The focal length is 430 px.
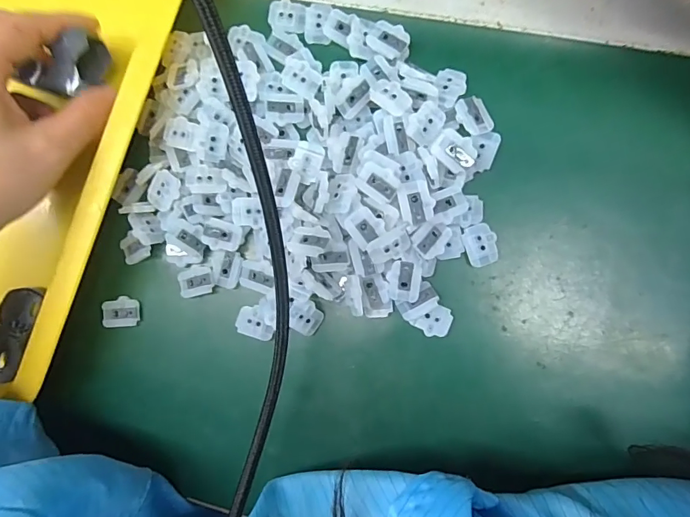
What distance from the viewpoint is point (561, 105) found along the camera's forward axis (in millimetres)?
228

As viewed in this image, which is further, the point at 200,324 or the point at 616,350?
the point at 200,324

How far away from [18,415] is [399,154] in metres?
0.237

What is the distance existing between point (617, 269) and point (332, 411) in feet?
0.557

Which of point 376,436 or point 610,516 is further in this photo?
point 376,436

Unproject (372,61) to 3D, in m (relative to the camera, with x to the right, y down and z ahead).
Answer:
(0.015, -0.107, 0.233)

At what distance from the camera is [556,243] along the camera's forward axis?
22.7 centimetres

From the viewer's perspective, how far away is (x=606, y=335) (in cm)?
22.2

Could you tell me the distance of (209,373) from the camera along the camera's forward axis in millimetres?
255

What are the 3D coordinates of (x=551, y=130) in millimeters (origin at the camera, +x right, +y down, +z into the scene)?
(111, -69, 230)

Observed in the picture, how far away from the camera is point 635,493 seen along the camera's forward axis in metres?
0.181

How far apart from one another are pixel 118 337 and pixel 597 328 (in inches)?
10.56

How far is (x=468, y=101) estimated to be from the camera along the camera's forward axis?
0.227 m

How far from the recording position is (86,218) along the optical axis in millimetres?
224

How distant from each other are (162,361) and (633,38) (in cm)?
31.5

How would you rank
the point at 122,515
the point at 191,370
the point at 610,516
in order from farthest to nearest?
the point at 191,370 > the point at 122,515 > the point at 610,516

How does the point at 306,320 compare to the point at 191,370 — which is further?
the point at 191,370

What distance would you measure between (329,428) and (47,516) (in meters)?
0.130

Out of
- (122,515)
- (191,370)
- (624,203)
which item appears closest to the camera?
(122,515)

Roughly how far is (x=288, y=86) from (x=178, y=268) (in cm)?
12.1

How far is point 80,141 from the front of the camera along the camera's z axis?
0.223 meters

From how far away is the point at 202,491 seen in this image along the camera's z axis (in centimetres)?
24.3

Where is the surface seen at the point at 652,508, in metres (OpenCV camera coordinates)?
(0.123, 0.100, 0.171)
